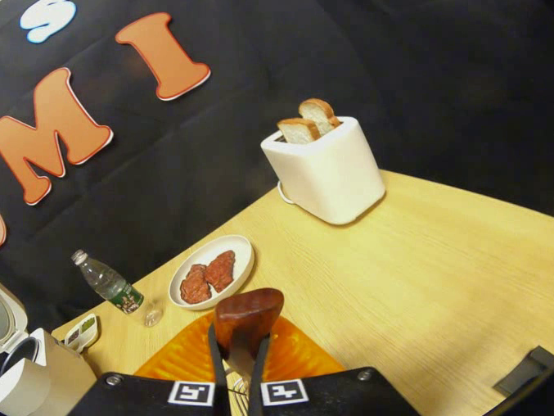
The camera sees the spot at pixel column 256, row 224 at a depth of 589 millimeters.
Of the spot at pixel column 424, row 32 and the spot at pixel column 425, row 126, the more distant from the viewpoint is the spot at pixel column 425, row 126.
The scene depth at the spot at pixel column 354, row 314 is 273 millimeters.
From the lens, the spot at pixel column 398, row 69 is about 616 millimeters away.
The depth of the spot at pixel column 281, row 74 is 664 millimeters.
